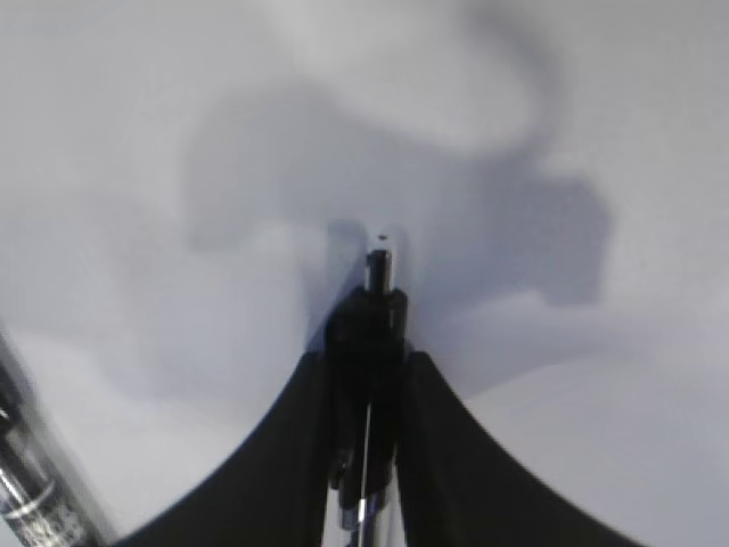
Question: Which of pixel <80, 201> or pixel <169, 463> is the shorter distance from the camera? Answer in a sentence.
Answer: Pixel <80, 201> sits closer.

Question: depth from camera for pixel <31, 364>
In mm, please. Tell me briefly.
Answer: Estimated at 118 mm.

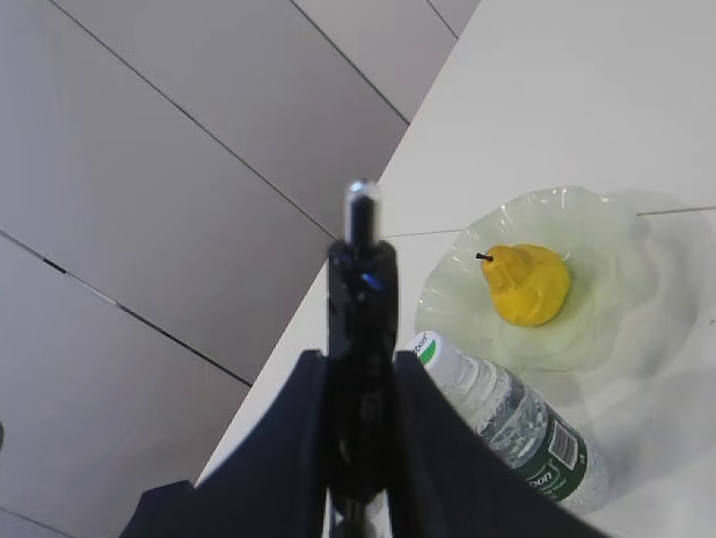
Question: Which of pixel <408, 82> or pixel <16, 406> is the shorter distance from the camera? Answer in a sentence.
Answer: Pixel <16, 406> sits closer.

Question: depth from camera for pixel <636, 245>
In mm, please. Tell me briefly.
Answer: Estimated at 505 mm.

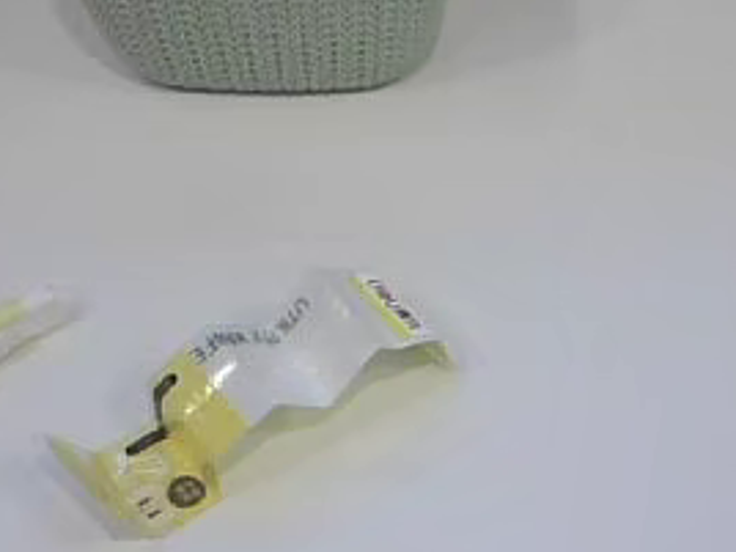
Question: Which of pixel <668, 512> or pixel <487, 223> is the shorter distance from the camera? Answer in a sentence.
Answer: Pixel <668, 512> sits closer.

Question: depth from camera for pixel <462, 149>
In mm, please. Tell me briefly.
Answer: Estimated at 512 mm.

